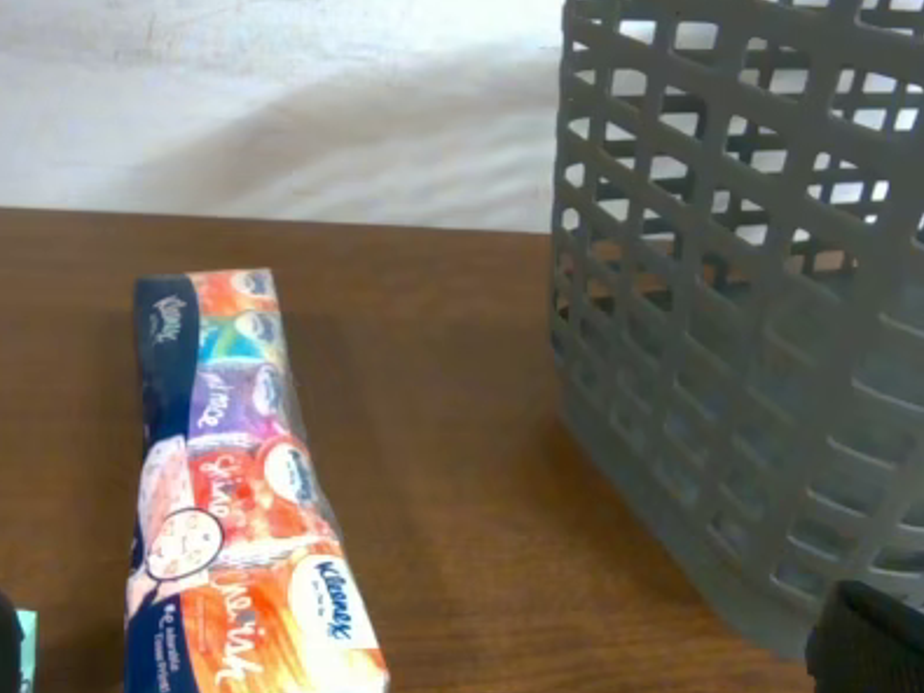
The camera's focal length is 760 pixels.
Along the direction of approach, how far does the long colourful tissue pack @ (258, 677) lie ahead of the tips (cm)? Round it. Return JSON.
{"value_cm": 8}
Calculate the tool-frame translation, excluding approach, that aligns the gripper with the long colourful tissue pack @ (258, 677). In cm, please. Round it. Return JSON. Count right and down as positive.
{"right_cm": -5, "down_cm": 11}
